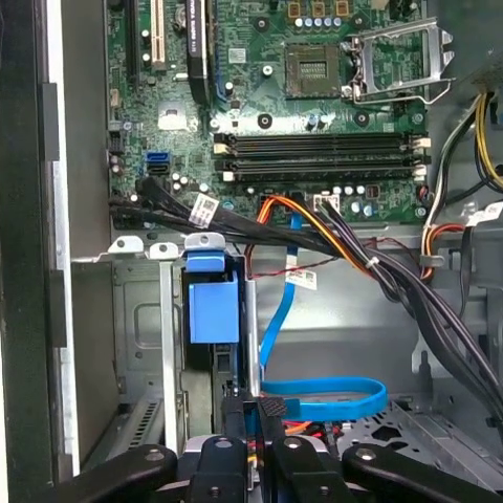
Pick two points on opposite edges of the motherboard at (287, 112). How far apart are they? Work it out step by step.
True size ≈ 24.4 cm
Edge pixels: (109, 112), (424, 112)
Apparent size = 424 - 109 = 315 px
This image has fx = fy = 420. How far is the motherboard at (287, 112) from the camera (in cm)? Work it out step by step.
Depth = focal length * true size / apparent size = 420 * 24.4 / 315 = 32.5 cm
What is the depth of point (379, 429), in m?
0.301
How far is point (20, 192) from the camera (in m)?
0.163
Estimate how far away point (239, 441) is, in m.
0.117
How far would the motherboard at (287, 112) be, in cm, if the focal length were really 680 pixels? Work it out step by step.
Depth = focal length * true size / apparent size = 680 * 24.4 / 315 = 52.7 cm
